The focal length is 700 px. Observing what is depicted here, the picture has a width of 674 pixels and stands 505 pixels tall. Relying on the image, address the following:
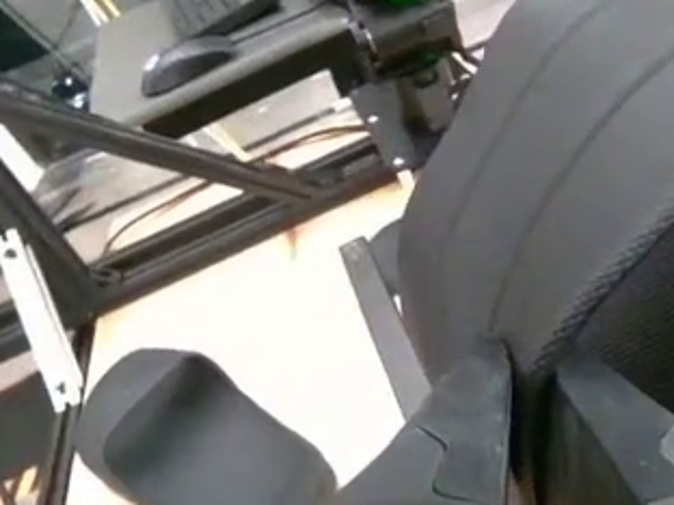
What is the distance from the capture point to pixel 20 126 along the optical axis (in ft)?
1.928

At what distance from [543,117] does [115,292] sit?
0.616 meters

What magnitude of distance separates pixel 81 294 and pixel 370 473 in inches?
25.45

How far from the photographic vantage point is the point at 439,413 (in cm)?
7.6

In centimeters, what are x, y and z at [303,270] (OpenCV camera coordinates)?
(-2.5, 1.5, 60.4)

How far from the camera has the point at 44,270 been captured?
65.2 centimetres

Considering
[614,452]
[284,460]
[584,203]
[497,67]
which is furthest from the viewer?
[284,460]

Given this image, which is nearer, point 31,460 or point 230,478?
point 230,478

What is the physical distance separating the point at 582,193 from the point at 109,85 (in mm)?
1050

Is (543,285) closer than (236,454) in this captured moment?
Yes

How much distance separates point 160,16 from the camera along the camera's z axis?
50.20 inches

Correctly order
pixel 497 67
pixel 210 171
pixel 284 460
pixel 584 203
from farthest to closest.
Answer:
pixel 210 171 → pixel 284 460 → pixel 497 67 → pixel 584 203

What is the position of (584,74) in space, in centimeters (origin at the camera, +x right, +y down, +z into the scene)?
(3.9, -2.8, 10.4)

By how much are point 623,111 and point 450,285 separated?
0.133ft

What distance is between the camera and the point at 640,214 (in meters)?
0.082

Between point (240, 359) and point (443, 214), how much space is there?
0.439 metres

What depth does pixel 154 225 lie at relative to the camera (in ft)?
2.514

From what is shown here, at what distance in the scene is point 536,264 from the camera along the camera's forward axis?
96 mm

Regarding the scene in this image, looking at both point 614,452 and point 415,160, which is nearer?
point 614,452

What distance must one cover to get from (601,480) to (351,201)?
595 mm

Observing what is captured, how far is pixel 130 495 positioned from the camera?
44.9cm

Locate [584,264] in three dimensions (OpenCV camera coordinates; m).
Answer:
(0.032, 0.002, 0.087)

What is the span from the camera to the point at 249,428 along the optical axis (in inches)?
17.63
